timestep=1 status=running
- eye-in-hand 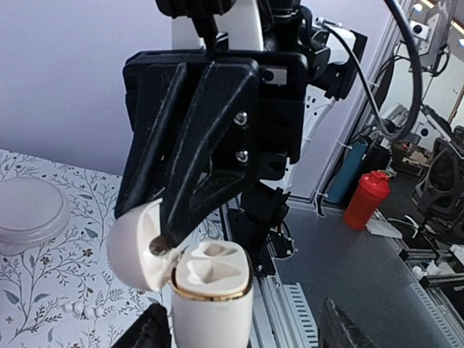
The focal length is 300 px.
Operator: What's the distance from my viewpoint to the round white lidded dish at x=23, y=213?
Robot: 440 mm
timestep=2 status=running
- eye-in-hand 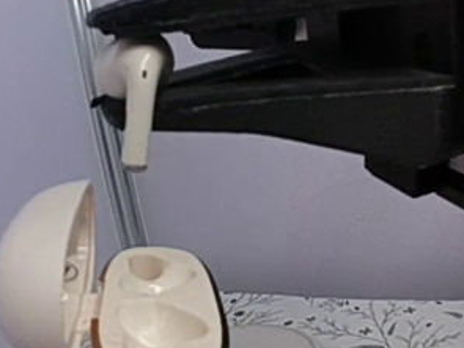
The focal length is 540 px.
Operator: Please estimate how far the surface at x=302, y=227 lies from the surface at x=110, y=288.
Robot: 626 mm
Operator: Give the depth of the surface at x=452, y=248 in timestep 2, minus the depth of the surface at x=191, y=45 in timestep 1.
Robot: 459 mm
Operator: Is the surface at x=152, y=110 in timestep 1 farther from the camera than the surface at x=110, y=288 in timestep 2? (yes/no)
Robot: yes
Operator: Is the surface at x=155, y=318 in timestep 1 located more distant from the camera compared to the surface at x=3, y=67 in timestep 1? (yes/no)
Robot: no
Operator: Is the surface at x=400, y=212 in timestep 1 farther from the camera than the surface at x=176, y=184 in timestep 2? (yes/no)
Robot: yes
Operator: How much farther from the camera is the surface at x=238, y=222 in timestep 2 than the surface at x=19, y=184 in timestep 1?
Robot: 269 mm
